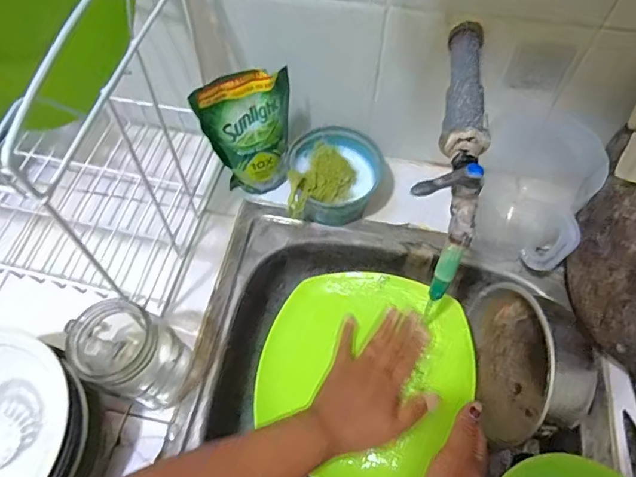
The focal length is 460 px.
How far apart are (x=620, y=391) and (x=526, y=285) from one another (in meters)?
0.142

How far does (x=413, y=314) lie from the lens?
19.87 inches

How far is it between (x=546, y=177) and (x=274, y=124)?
0.351 m

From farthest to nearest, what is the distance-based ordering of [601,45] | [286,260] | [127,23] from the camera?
[286,260]
[601,45]
[127,23]

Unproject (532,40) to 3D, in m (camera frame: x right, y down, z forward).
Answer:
(0.208, -0.193, 0.447)

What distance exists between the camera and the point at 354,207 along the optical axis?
1.758ft

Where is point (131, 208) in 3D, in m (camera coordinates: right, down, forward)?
(-0.230, -0.037, 0.568)

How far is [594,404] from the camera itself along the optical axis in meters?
0.479

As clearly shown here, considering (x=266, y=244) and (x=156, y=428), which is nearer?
(x=156, y=428)

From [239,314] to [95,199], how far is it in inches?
8.79

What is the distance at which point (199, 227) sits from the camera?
57.1 cm

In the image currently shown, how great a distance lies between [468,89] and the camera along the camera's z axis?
39.1 cm

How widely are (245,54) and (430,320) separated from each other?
35.4cm

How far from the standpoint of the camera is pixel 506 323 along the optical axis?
583mm

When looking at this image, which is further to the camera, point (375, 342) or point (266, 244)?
point (266, 244)

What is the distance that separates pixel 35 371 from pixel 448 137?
0.431 meters

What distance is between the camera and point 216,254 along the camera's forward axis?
0.559 metres

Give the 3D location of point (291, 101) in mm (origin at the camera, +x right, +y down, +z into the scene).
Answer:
(-31, -165, 553)

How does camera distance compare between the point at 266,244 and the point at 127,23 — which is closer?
the point at 127,23

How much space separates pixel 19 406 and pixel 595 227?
58.0 cm

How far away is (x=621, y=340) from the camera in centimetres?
41.3

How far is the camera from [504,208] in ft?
1.947

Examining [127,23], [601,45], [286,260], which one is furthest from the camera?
[286,260]
